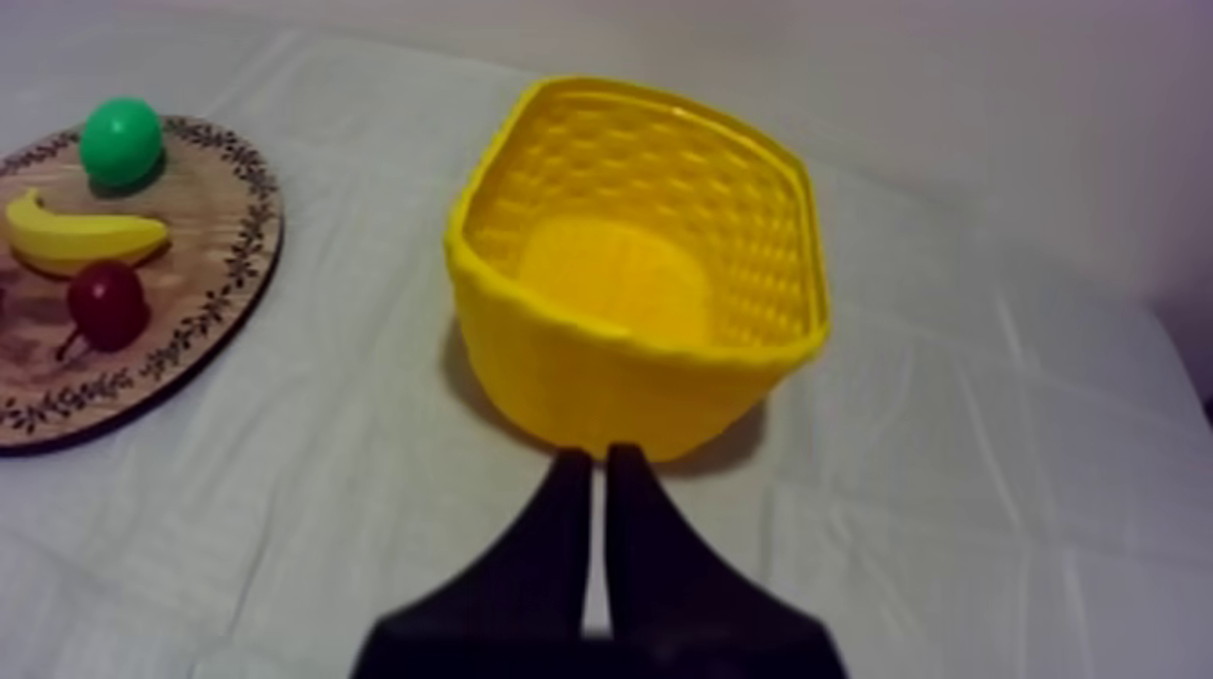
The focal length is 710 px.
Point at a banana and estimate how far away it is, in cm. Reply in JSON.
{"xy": [60, 241], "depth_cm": 31.5}
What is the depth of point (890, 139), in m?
0.607
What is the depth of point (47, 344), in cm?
30.4
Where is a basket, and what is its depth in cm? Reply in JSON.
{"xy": [638, 271], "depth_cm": 45.7}
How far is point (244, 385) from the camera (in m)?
0.329
